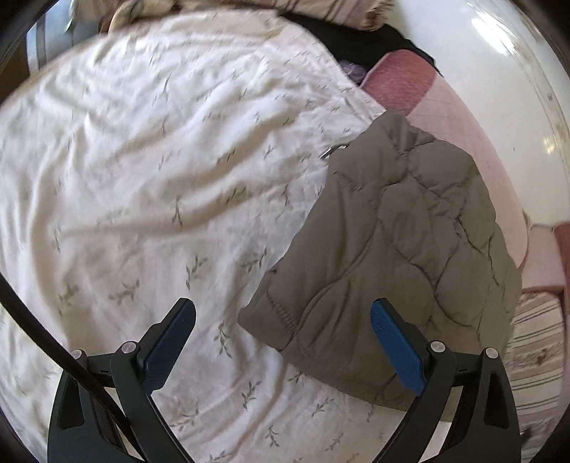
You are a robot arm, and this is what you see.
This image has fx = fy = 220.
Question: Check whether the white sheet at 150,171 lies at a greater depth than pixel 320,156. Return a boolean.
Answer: False

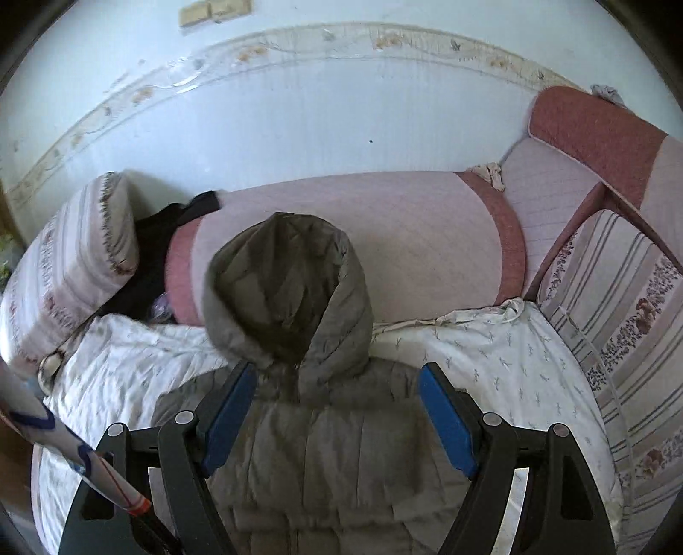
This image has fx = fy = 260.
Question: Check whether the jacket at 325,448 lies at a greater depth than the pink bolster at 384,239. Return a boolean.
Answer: False

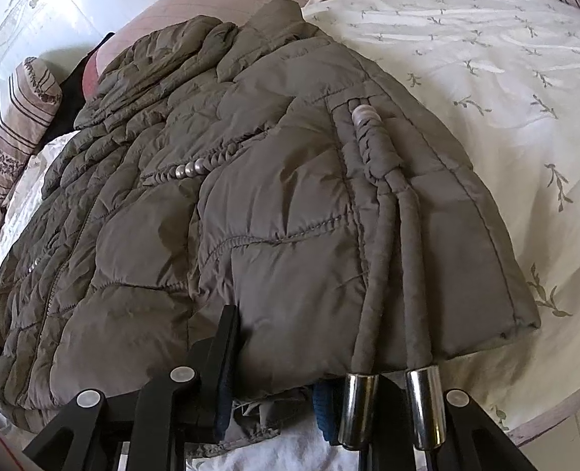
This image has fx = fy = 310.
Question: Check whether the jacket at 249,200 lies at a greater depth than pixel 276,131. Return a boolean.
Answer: False

